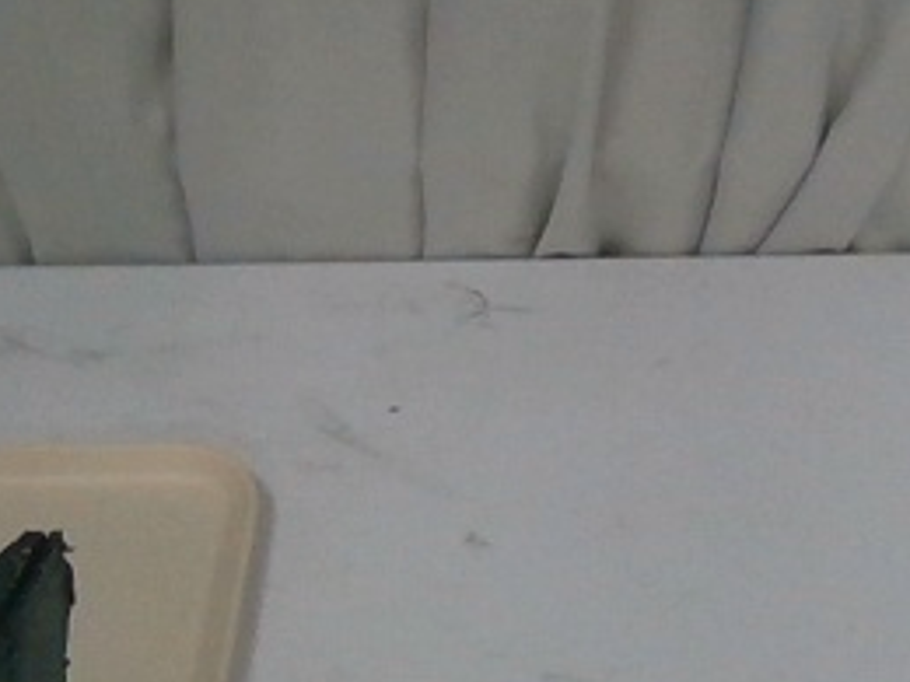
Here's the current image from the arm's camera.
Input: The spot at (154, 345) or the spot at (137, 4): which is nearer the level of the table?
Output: The spot at (154, 345).
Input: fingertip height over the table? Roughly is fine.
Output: Around 11 inches.
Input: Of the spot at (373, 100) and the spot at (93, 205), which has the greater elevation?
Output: The spot at (373, 100).
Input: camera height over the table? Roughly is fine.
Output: Around 13 inches.
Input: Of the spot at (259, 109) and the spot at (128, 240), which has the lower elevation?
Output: The spot at (128, 240).
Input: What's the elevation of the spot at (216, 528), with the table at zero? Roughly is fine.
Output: Around 0 inches.
